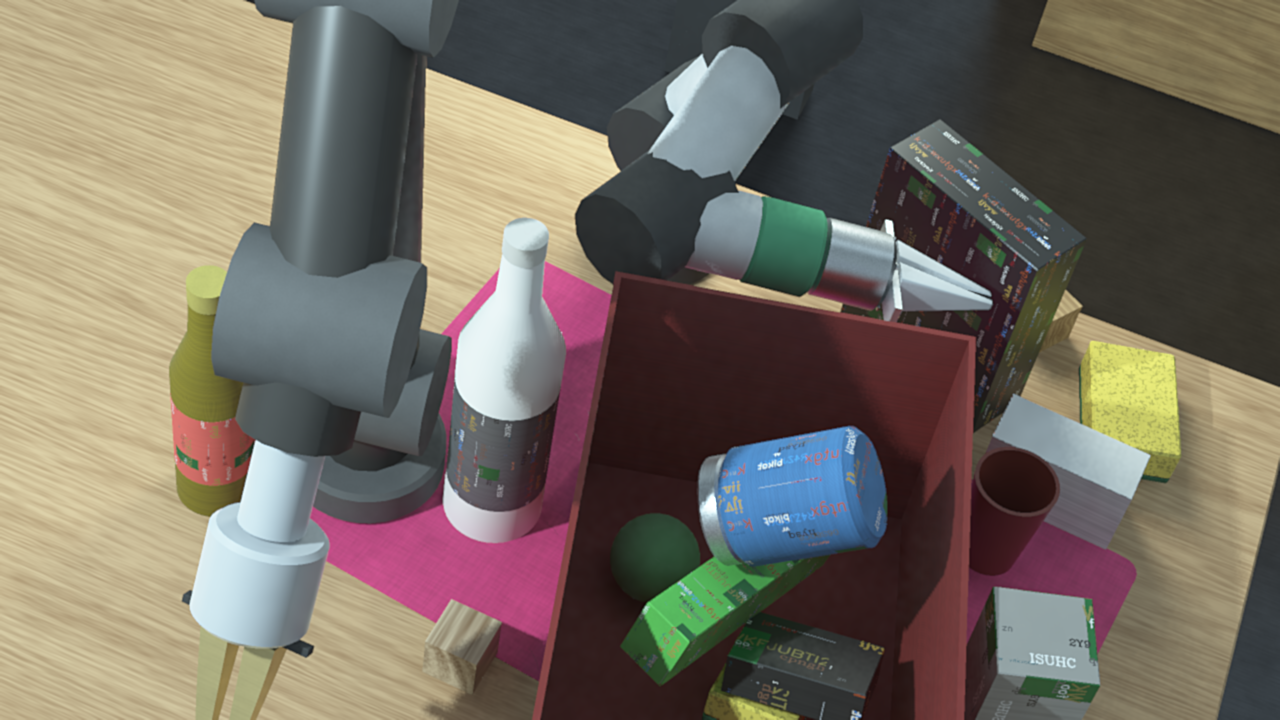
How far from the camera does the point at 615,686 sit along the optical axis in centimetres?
153.0

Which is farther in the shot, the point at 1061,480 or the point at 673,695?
the point at 1061,480

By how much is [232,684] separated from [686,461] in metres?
0.387

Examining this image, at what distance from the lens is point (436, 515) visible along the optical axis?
1611mm

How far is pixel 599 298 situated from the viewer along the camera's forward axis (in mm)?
1776

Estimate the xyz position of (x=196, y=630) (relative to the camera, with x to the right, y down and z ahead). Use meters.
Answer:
(-0.319, 0.195, 1.520)

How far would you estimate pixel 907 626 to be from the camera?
60.65 inches

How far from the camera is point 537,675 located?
1.532 m

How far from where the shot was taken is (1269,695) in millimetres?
2614

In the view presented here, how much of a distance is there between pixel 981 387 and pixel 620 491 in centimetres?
30.4

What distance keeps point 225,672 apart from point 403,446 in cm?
28.2

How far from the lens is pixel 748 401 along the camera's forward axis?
1.579 meters

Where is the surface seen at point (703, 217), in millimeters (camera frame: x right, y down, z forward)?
(46, -103, 1524)

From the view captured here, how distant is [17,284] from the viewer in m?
1.706

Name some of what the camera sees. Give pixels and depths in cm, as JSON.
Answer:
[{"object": "sponge", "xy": [1133, 402], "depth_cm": 172.9}]

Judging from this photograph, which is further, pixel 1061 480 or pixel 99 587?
pixel 1061 480

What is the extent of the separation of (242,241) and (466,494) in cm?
42.3

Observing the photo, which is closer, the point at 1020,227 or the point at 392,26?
the point at 392,26
